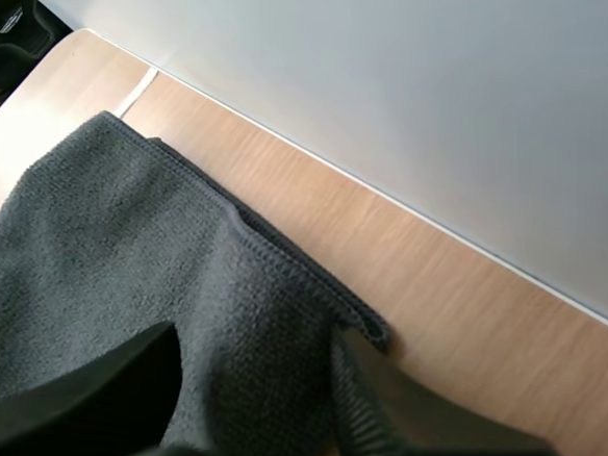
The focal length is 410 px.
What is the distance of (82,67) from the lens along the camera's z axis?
339 millimetres

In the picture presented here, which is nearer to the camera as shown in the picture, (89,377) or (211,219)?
(89,377)

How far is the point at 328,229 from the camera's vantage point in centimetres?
14.4

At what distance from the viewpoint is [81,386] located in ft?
0.248

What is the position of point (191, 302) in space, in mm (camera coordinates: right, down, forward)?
(-41, 27, 144)

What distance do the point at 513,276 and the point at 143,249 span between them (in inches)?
5.32

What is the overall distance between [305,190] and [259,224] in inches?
0.90

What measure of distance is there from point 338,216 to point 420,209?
0.096 ft

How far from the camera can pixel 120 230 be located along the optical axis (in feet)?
0.567

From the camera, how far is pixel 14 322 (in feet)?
0.569

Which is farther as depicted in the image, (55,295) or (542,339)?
(55,295)

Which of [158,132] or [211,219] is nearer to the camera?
[211,219]

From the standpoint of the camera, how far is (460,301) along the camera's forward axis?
0.367 feet

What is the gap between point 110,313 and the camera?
158mm

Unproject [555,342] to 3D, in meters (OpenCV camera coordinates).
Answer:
(0.061, 0.028, 0.097)

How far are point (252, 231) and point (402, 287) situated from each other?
0.053m

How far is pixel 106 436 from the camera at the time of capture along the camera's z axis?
7.8 centimetres
